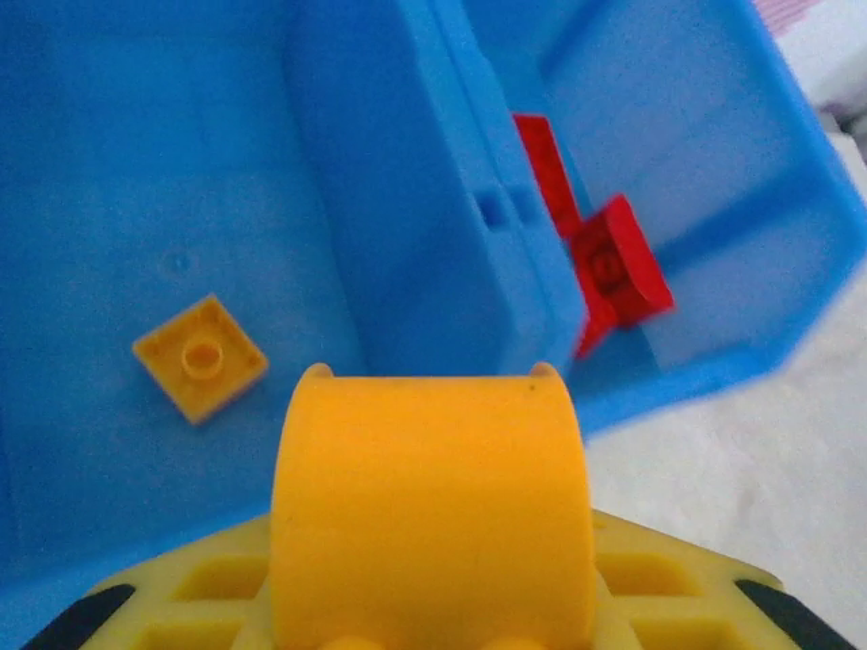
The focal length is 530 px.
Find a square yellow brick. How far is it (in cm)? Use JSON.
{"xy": [199, 355], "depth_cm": 18.3}
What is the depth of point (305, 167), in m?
0.23
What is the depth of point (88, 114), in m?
0.21
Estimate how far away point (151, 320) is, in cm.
19.7
